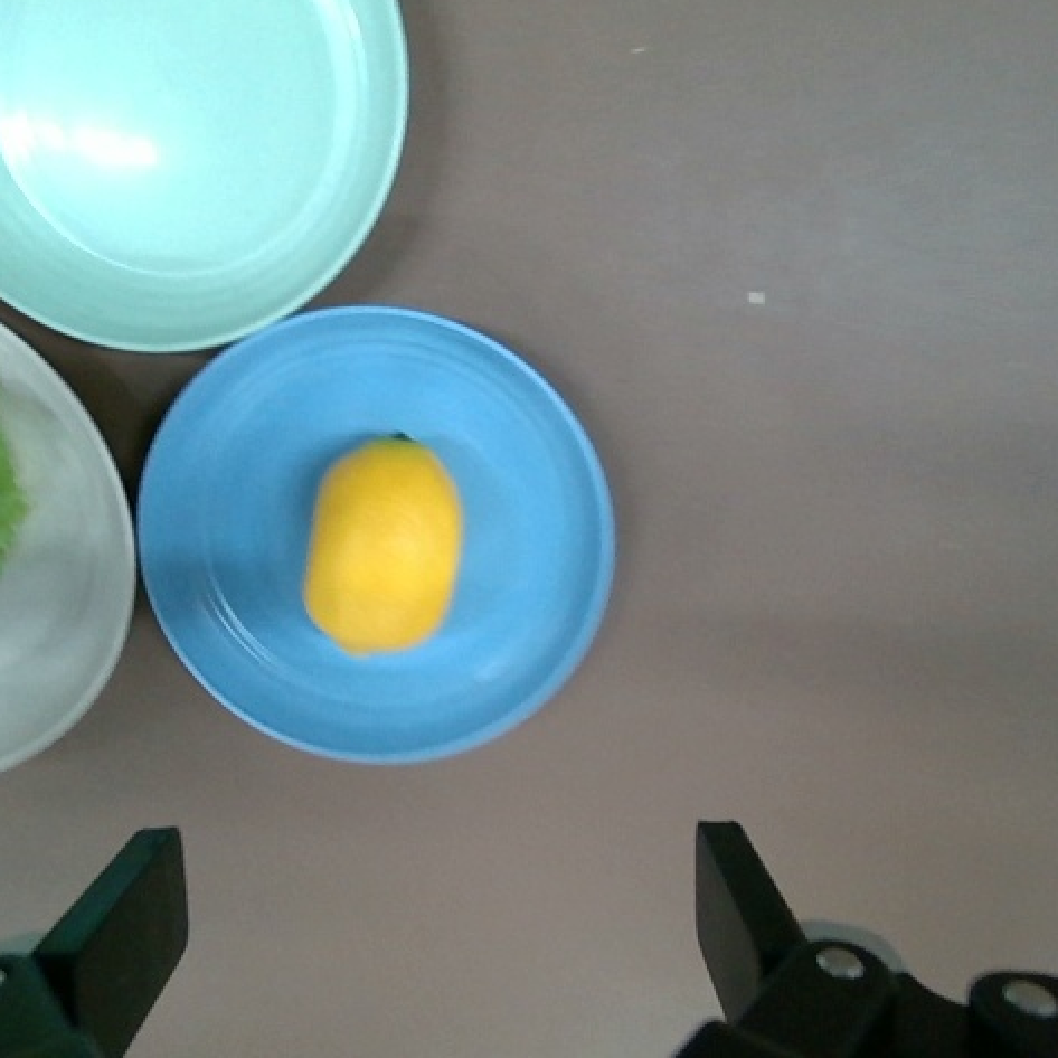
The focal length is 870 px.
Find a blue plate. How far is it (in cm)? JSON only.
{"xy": [515, 455], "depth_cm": 36.8}
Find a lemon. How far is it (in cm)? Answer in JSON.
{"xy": [383, 544], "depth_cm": 32.4}
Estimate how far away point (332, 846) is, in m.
0.429
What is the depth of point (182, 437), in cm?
35.2
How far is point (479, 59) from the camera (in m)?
0.335
